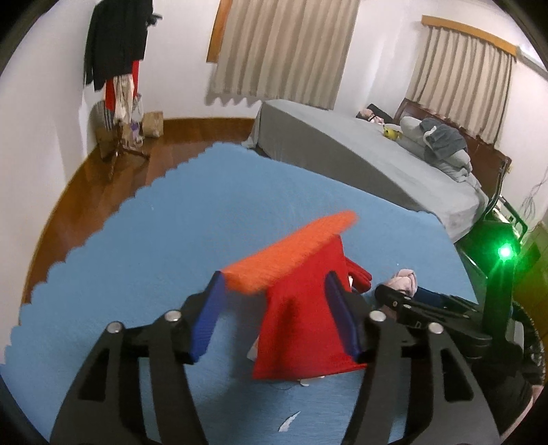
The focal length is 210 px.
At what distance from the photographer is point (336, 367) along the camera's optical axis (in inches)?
4.52

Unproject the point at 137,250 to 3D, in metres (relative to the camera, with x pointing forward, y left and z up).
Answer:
(0.200, 0.157, -0.030)

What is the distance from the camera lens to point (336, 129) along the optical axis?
3.750 feet

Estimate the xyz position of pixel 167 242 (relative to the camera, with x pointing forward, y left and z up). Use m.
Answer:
(0.220, 0.126, -0.021)

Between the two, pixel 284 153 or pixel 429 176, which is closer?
pixel 429 176

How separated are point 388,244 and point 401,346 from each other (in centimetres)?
27.1

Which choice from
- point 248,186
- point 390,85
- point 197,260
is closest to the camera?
point 197,260

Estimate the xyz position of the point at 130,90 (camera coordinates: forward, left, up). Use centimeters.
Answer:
(92.5, 96.6, 88.9)

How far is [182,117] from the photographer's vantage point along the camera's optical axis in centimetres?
188.9

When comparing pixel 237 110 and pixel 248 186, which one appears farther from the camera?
pixel 237 110

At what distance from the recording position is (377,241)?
296 millimetres

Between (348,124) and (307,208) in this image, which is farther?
(348,124)

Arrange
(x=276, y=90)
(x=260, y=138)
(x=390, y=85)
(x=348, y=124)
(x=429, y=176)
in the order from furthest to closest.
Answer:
(x=390, y=85) > (x=276, y=90) > (x=260, y=138) > (x=348, y=124) > (x=429, y=176)

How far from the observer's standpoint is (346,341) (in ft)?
0.239

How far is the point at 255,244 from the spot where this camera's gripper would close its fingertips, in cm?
11.9

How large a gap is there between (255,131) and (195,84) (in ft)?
2.836

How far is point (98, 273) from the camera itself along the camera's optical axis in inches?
6.37

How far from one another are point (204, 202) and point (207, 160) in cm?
14.8

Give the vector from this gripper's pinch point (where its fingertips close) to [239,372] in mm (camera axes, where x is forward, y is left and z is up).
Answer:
(2, 28, -81)

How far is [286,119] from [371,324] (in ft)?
5.198

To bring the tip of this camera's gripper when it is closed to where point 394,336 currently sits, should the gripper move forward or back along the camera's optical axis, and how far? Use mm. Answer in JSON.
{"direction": "back", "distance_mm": 71}

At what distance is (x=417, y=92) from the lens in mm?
2005

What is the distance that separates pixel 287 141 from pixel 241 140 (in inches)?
29.45

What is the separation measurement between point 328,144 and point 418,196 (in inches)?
23.20

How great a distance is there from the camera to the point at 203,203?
11.36 inches

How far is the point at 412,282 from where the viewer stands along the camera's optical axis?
0.196 m

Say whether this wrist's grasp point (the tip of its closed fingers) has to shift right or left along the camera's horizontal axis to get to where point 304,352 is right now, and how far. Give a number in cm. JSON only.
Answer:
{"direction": "right", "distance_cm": 2.0}
